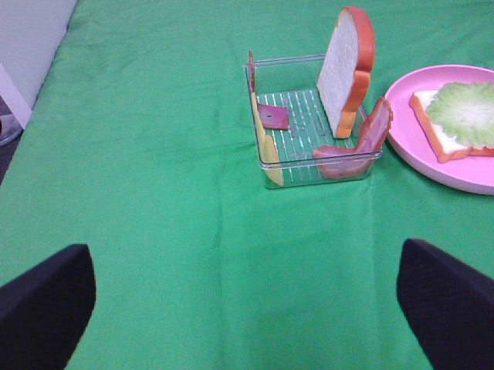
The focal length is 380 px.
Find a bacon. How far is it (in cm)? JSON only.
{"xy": [376, 126], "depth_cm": 41.3}
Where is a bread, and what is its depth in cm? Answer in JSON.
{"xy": [343, 81], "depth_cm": 44.7}
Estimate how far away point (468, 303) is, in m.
0.088
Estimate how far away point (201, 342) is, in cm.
34.3
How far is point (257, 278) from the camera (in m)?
0.377
